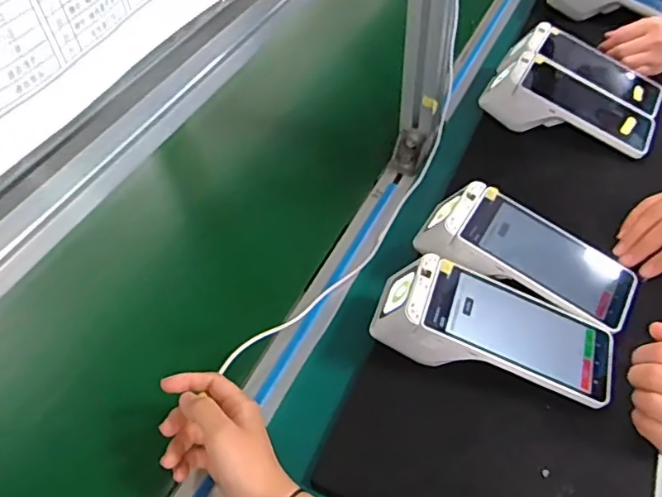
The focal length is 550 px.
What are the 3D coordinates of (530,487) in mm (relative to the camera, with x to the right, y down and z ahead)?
(155, 186, 407)

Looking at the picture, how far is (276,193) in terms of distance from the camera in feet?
2.768

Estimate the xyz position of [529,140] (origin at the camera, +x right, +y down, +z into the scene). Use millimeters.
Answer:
(240, -127, 689)

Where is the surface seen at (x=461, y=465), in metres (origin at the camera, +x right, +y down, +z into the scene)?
(0.104, 0.173, 0.420)

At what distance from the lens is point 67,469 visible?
63.3cm

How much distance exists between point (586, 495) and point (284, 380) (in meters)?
0.265

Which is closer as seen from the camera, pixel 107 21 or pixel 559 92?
pixel 107 21

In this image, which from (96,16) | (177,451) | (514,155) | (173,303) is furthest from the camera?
(173,303)

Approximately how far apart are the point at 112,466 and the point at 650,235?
66.3 cm

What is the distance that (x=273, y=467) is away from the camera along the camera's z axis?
383mm

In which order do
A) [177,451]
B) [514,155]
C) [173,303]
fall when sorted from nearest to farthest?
[177,451] < [514,155] < [173,303]

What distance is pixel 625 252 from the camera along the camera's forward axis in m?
0.548

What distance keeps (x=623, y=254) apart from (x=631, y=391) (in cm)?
17.4

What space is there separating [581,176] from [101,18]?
55.5cm

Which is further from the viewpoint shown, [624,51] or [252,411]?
[624,51]

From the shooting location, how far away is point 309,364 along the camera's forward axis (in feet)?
1.669

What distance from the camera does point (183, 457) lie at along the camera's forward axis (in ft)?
1.345

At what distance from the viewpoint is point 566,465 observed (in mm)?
412

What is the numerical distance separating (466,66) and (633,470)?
62.0 cm

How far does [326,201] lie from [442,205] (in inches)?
11.97

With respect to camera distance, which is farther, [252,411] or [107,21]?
[252,411]

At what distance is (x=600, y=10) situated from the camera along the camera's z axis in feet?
2.989

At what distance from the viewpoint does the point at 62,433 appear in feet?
2.078
